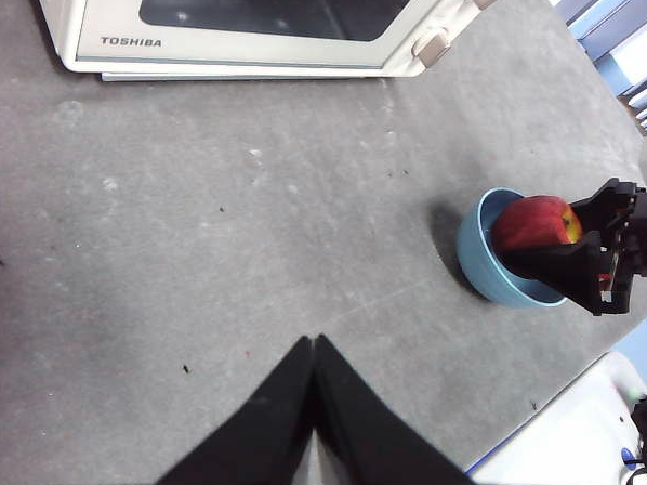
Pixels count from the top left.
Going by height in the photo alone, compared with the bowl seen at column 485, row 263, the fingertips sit lower.
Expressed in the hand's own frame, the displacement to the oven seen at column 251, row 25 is 4.9 cm left, 8.6 cm up and 29.7 cm forward.
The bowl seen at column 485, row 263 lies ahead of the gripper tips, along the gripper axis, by 28.6 cm.
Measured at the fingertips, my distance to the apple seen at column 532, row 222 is 37.3 cm.
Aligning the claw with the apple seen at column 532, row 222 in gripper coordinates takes 19.3 cm right and 7.6 cm down.
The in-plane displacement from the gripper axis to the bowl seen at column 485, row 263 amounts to 14.7 cm right and 10.6 cm down.
